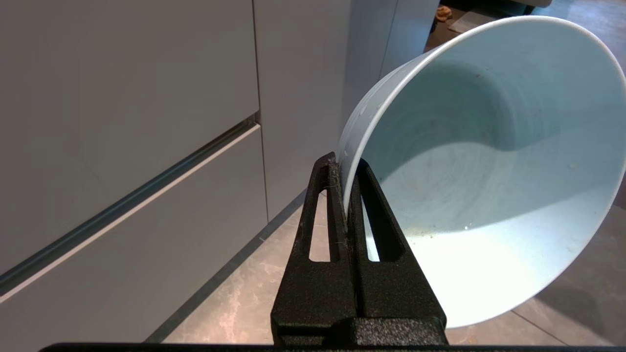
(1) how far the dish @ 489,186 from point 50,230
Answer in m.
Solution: 0.428
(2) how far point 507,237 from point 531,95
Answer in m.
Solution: 0.085
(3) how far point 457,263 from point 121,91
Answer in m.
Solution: 0.357
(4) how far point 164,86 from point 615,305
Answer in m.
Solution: 1.135
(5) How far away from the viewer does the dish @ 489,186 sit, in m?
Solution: 0.206
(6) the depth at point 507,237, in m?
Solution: 0.195
